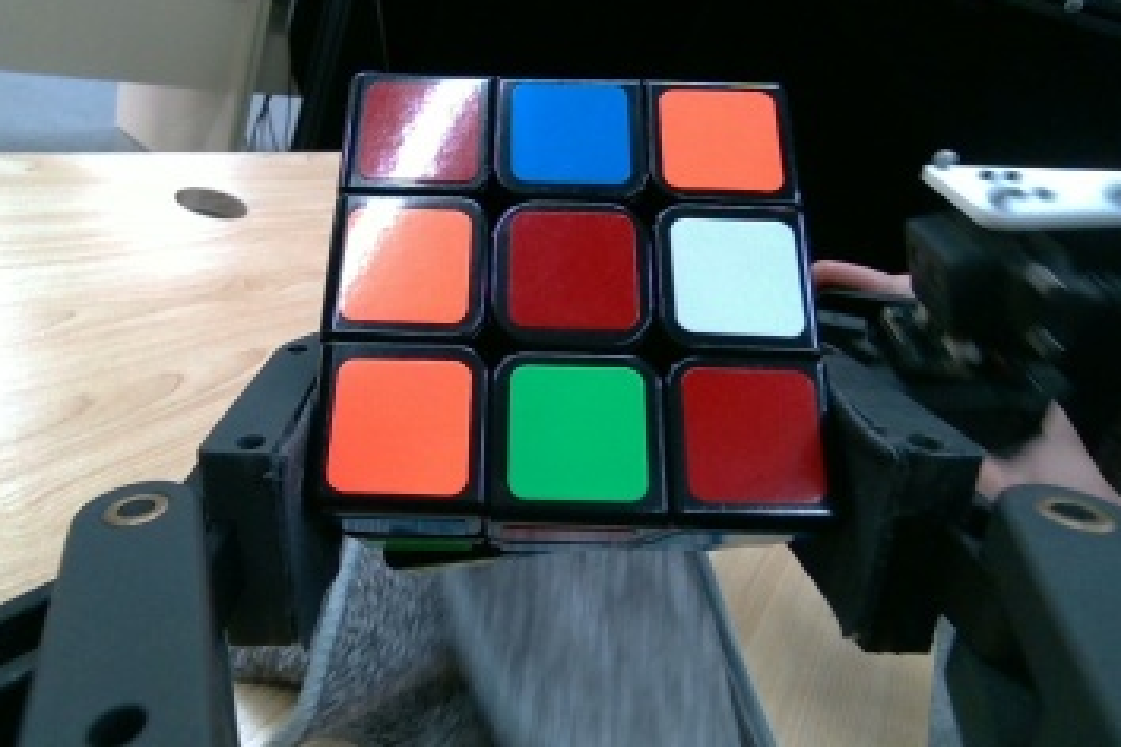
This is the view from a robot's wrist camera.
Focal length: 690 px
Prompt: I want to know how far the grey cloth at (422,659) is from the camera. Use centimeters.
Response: 22.7 cm.

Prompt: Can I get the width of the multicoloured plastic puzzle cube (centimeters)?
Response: 6.4 cm.

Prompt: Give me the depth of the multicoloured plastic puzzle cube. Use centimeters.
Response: 8.7 cm.

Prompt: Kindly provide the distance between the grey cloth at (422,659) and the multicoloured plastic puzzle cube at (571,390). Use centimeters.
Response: 17.1 cm.

